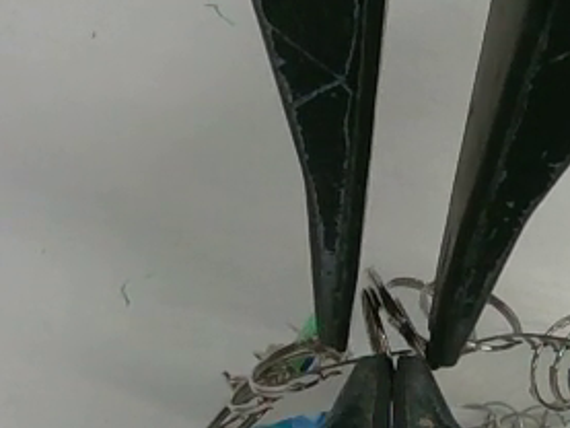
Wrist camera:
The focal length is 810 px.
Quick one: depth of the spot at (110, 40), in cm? About 38.6 cm
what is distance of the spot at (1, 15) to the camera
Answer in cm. About 39.9 cm
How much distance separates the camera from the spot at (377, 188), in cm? About 34.0 cm
